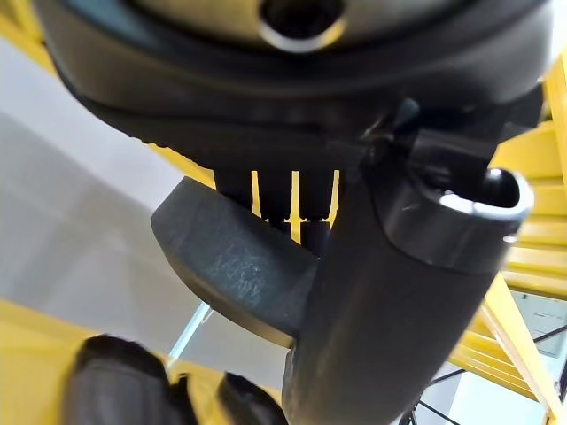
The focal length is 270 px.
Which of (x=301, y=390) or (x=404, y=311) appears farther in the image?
(x=301, y=390)

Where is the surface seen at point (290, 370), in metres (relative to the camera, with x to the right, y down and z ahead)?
(-0.002, 0.047, 0.087)

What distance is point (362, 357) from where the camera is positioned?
0.221 feet

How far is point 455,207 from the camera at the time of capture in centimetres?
5.0

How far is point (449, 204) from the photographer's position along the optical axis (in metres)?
0.050

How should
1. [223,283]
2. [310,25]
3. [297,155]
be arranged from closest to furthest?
[310,25] → [297,155] → [223,283]

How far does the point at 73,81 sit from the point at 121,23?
19mm

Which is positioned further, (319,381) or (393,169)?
(319,381)

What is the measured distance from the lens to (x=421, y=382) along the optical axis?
6.7 centimetres

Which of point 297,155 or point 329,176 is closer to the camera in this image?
point 297,155

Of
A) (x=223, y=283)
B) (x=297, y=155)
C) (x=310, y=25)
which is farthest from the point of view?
(x=223, y=283)

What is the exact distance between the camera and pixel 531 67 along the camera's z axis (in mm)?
45

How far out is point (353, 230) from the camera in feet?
0.201

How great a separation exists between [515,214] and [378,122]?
0.032 meters

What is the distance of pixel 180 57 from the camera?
0.044 m

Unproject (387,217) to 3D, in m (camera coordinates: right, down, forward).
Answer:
(0.018, -0.001, 0.054)

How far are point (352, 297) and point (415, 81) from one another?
4.5 centimetres

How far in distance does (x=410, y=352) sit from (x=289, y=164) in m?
0.055

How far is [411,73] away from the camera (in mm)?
44

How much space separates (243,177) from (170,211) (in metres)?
0.028

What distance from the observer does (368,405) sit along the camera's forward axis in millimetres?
73

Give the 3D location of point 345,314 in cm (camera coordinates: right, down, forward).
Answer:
(1.2, 2.2, 6.5)

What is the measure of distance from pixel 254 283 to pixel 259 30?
0.067 m
